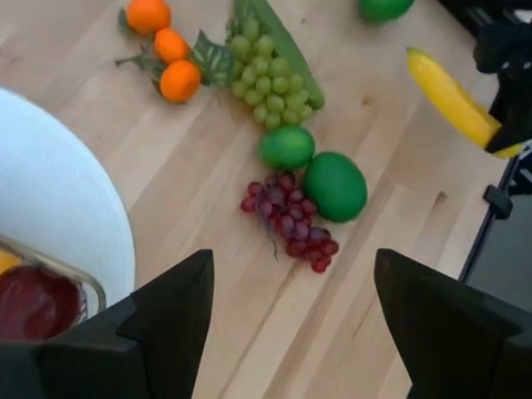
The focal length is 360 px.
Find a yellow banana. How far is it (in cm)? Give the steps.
Location: (452, 94)
Endpoints: (407, 57), (491, 138)
Size in the image = √((491 - 407)² + (138 - 57)²) = 117 px
Physical size ≈ 14.4 cm
Distance = focal length · physical size / size in the image = 360 · 14.4 / 117 = 44.3 cm
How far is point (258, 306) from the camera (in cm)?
40.6
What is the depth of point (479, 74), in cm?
55.3
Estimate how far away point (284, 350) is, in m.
0.411
